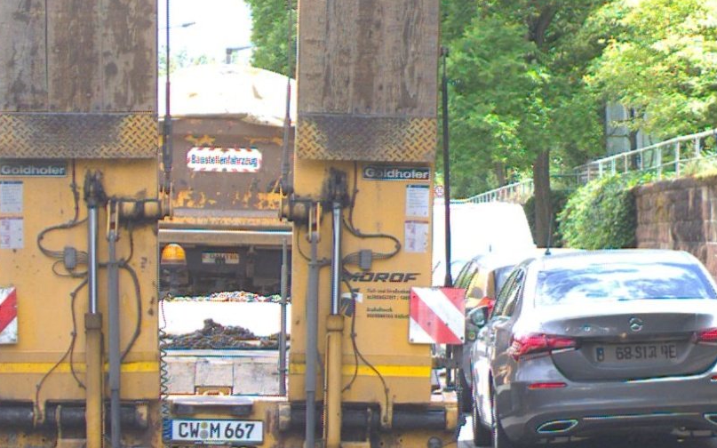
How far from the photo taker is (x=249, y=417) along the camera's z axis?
15.3 m

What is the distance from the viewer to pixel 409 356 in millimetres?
15228

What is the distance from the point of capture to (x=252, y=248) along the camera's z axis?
26737 millimetres

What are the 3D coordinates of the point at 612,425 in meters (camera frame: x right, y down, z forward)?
(1.61, 1.27, 19.30)

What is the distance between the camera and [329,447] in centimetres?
1531

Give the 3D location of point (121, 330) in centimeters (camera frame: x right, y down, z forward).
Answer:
(-117, 52, 1507)

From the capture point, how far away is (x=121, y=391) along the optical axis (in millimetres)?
15059

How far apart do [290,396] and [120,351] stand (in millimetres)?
1053

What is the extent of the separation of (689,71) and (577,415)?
52.7ft

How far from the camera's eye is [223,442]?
15.3 meters

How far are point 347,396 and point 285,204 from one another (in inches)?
440

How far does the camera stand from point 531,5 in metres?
42.3

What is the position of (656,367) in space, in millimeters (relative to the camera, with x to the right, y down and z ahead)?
(1890, 904, 19358)

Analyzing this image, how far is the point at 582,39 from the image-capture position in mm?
46978

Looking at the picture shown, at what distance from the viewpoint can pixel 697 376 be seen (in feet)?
63.4
